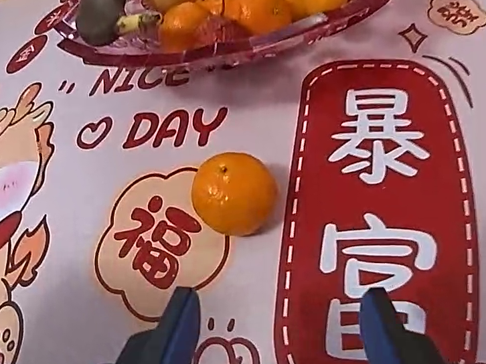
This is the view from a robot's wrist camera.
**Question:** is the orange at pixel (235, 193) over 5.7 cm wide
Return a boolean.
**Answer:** false

